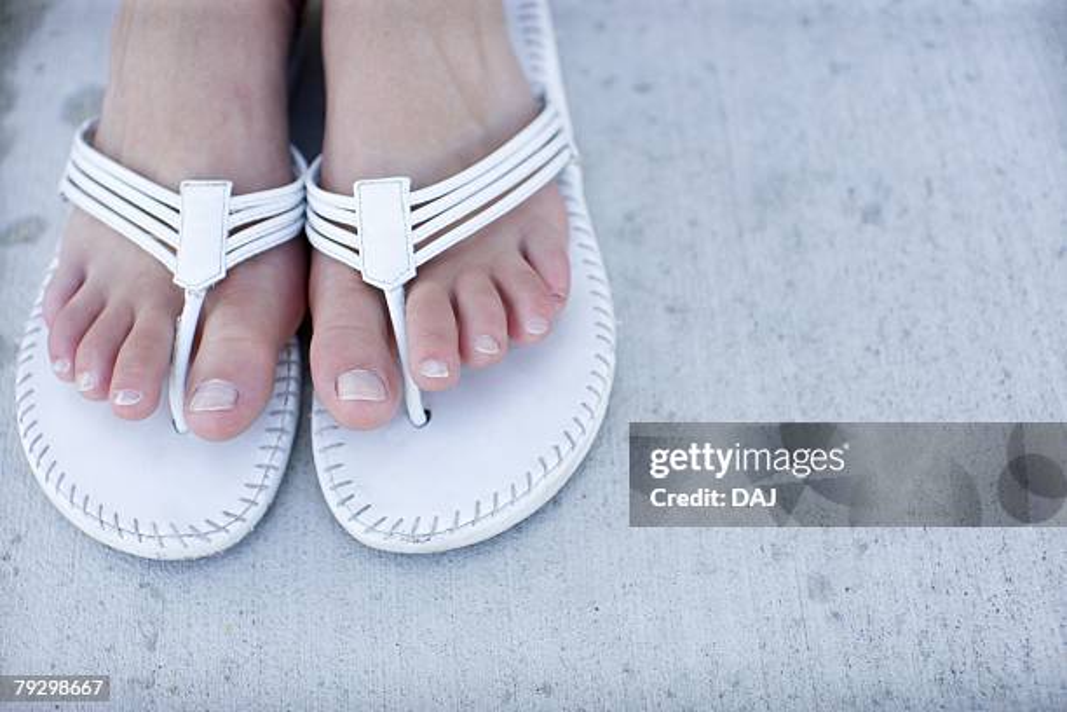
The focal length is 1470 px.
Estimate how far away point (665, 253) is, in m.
0.540
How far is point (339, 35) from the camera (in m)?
0.518
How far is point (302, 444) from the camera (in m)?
0.502
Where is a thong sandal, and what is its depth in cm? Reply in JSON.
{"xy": [159, 451], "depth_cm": 48.2}
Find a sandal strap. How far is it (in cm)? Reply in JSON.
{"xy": [429, 217], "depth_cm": 48.5}
